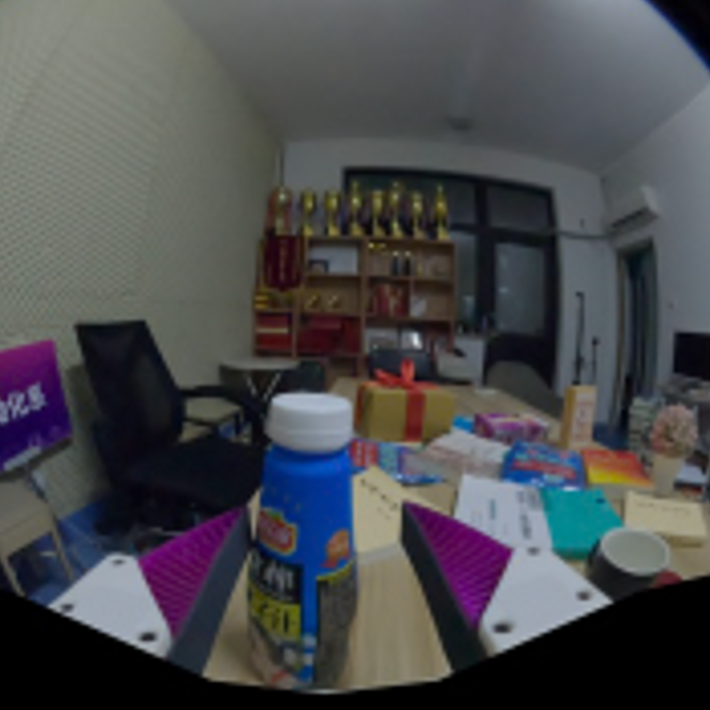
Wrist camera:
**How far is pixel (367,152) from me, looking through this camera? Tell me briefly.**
The camera is 3.34 meters from pixel (367,152).

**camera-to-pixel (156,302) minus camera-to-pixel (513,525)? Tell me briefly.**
1.37 meters, approximately.

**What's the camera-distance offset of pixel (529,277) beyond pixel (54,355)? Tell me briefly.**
2.37 meters.

